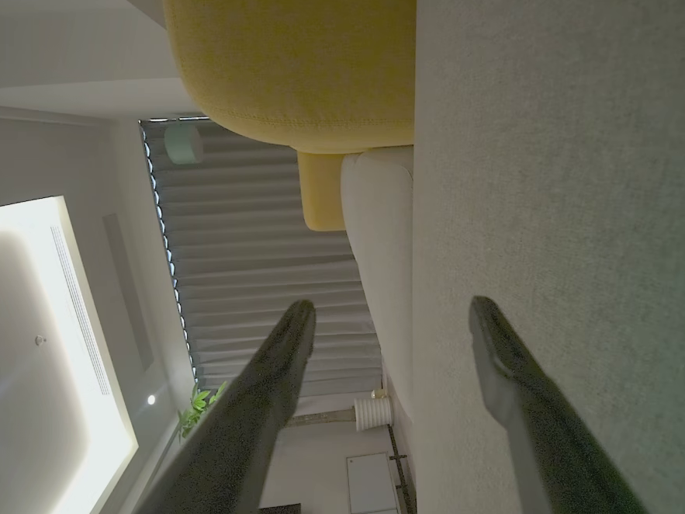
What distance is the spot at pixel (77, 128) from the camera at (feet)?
10.9 ft
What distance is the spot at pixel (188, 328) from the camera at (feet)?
14.0 ft
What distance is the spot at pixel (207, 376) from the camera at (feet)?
14.5 ft
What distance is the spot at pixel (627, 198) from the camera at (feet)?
0.4 ft
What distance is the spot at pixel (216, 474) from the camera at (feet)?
0.2 ft
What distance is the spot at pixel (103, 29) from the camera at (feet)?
5.7 ft
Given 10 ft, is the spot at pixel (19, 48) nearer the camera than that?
Yep
